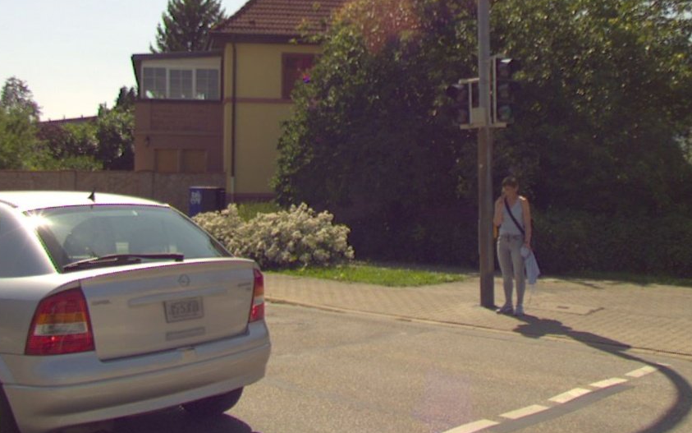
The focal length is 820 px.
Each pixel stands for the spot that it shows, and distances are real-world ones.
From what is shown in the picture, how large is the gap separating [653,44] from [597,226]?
13.1 ft

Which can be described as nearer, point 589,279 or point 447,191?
point 589,279

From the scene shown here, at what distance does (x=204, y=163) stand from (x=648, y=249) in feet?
53.7

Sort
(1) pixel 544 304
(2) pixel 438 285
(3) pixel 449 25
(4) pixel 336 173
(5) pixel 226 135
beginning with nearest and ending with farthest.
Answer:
(1) pixel 544 304, (2) pixel 438 285, (4) pixel 336 173, (3) pixel 449 25, (5) pixel 226 135

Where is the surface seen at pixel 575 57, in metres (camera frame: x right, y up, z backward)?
(5.03, 3.39, -17.93)

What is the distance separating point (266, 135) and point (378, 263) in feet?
33.8

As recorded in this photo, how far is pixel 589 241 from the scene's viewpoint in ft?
51.7

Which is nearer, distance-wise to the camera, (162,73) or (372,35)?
(372,35)

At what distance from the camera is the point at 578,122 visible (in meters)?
17.0

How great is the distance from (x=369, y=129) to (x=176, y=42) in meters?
42.0

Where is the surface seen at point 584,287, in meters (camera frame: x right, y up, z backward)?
(3.77, -1.09, -13.18)

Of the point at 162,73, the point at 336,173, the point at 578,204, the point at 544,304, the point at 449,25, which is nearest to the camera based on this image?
the point at 544,304

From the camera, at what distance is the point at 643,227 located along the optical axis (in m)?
16.2

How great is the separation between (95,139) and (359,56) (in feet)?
106

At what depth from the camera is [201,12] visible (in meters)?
57.4

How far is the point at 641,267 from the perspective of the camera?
15.8 meters

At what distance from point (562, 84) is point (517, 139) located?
1.47 m

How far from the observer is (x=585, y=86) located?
57.5ft

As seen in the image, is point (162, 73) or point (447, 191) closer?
point (447, 191)

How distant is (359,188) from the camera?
17.9 meters

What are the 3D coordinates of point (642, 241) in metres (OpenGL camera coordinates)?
(5.64, -0.43, -15.85)

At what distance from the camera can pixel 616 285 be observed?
13739 millimetres

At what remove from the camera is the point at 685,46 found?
60.2 ft
